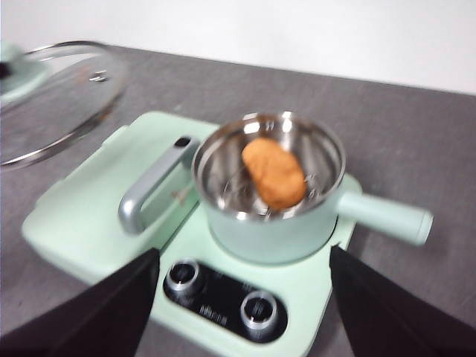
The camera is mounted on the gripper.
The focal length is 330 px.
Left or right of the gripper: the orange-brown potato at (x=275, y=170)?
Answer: Right!
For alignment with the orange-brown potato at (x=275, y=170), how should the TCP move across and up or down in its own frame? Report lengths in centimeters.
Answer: 3.1 cm to the right, then 4.3 cm down.
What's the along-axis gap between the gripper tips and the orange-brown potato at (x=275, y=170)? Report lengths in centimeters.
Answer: Roughly 21.2 cm.
